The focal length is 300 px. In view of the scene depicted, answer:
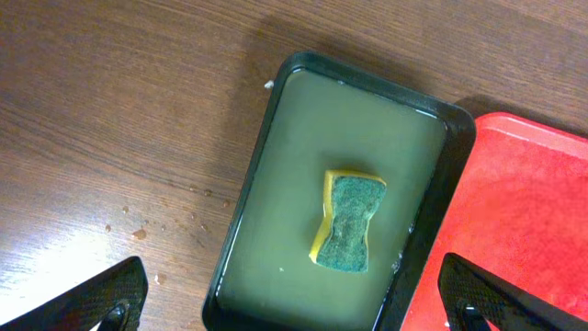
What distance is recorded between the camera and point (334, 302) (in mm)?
318

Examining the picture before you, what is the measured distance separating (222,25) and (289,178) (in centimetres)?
16.3

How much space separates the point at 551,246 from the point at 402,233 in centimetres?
17.5

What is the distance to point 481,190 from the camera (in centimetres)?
31.8

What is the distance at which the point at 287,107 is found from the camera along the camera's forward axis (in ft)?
0.961

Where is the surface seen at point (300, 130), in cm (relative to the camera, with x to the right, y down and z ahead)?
(0.5, -3.6, 29.6)

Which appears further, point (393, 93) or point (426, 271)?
point (426, 271)

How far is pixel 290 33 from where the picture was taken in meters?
0.291

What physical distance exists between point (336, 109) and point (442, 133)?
0.113 m

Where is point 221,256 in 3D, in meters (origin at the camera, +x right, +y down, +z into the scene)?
(-0.072, 0.087, 0.288)

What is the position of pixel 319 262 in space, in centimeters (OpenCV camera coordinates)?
(2.2, 9.3, 28.8)

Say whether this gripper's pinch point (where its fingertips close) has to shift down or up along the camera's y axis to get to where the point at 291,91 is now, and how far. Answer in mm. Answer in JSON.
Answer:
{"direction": "up", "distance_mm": 106}

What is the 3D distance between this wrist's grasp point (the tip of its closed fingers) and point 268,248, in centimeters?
21.9

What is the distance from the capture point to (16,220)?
29.0 cm

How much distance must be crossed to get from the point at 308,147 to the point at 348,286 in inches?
6.06

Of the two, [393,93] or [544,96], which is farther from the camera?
[544,96]

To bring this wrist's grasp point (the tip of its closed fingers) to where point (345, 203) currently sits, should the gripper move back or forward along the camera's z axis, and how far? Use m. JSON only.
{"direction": "forward", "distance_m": 0.186}

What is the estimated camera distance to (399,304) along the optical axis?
30.2 cm

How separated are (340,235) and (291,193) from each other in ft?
0.207

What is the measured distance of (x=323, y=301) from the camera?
317 mm

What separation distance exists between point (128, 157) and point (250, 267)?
0.164 meters

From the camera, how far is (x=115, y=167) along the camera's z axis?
292mm

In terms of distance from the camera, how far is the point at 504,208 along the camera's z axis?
32.2 cm

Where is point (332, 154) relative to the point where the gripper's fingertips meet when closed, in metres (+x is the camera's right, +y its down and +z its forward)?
(0.037, -0.046, 0.206)
